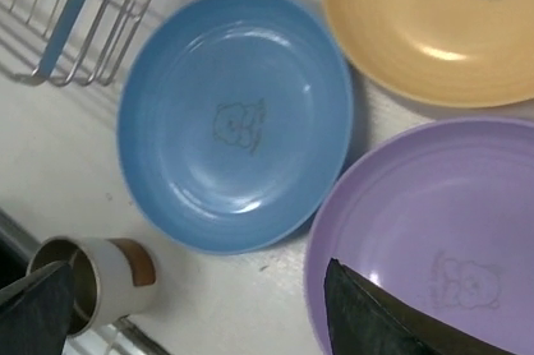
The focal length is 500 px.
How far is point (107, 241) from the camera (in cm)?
40.7
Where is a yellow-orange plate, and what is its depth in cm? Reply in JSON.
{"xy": [461, 5], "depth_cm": 31.8}
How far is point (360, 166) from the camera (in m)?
0.327
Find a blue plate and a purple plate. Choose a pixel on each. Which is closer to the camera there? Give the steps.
Blue plate: pixel (234, 130), depth ≈ 39.8 cm
Purple plate: pixel (478, 219), depth ≈ 31.2 cm
Comparison: 31.2 < 39.8
Closer to the camera: purple plate
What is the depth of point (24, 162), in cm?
52.4
